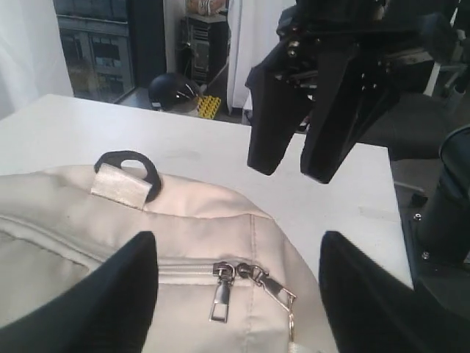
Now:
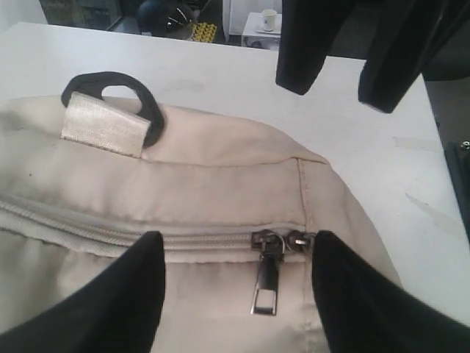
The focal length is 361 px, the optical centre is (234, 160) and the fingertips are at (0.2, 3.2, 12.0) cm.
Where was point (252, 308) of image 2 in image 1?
[210, 317]
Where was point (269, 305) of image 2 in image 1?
[222, 315]
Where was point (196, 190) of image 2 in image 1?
[179, 234]
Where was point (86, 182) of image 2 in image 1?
[104, 224]
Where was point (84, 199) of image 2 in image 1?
[102, 236]
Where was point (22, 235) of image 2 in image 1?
[61, 256]
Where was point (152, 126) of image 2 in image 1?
[152, 188]
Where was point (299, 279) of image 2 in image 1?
[245, 298]
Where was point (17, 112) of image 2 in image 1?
[63, 175]
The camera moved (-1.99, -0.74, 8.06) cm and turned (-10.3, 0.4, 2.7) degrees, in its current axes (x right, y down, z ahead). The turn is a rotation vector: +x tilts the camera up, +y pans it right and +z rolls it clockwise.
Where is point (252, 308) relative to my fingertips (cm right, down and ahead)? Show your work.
Same point in image 1: (210, 317)
Lens distortion: small
With the camera's turn undone = (210, 317) rotated by (10.3, -0.4, -2.7) degrees = (214, 246)
Disparity in y = 246 - 308 = -62 px
Pixels from centre = 246 - 160 = 86 px
Depth = (focal length * move down - pixels from centre * move ahead) / disparity = (361 * (-0.74) - 86 * 8.06) / (-62) = (-267.14 - 693.16) / (-62) = -960.3 / (-62) = 15.5 cm
Right of the camera = (x - centre x) * depth / focal length = (252 - 234) * 15.5 / 361 = 0.8 cm
Down from the camera = (y - centre y) * depth / focal length = (308 - 160) * 15.5 / 361 = 6.4 cm
Offset = (right, down, depth) - fingertips = (0.8, 6.4, 15.5) - (0.2, 3.2, 12.0) = (0.6, 3.2, 3.5) cm
Between the fingers? no
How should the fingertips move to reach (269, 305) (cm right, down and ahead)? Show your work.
Same point in image 1: (222, 315)
Lens distortion: small
With the camera's turn undone = (222, 315) rotated by (10.3, -0.4, -2.7) degrees = (226, 243)
Disparity in y = 243 - 305 = -62 px
Pixels from centre = 243 - 160 = 83 px
Depth = (focal length * move down - pixels from centre * move ahead) / disparity = (361 * (-0.74) - 83 * 8.06) / (-62) = (-267.14 - 668.98) / (-62) = -936.12 / (-62) = 15.1 cm
Right of the camera = (x - centre x) * depth / focal length = (269 - 234) * 15.1 / 361 = 1.5 cm
Down from the camera = (y - centre y) * depth / focal length = (305 - 160) * 15.1 / 361 = 6.1 cm
Offset = (right, down, depth) - fingertips = (1.5, 6.1, 15.1) - (0.2, 3.2, 12.0) = (1.3, 2.9, 3.1) cm
Between the fingers? no
